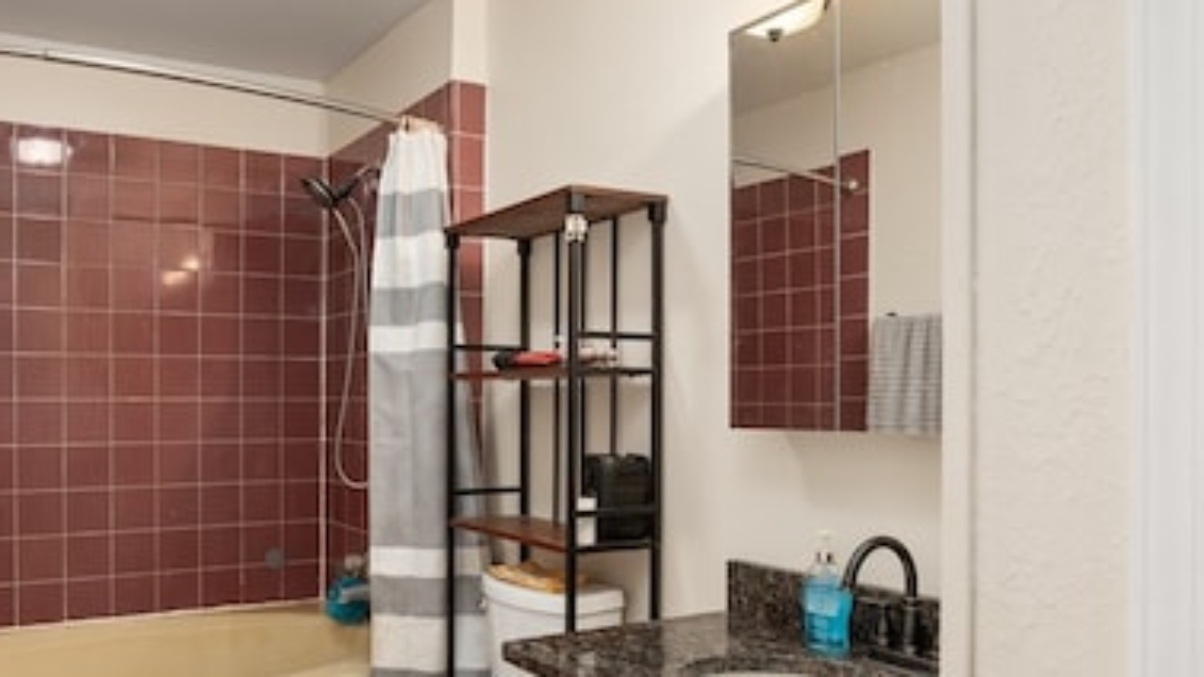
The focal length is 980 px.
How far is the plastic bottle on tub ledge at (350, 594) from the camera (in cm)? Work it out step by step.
Edge pixels: (348, 555), (347, 625)
True span ≈ 24.5 cm
Span in the image = √((348 - 347)² + (625 - 555)²) = 70 px
Distance = focal length · true span / span in the image = 980 · 24.5 / 70 = 343.0 cm
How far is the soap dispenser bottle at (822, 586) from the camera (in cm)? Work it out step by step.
Edge pixels: (826, 533), (826, 654)
True span ≈ 21.9 cm
Span in the image = 654 - 533 = 121 px
Distance = focal length · true span / span in the image = 980 · 21.9 / 121 = 177.4 cm
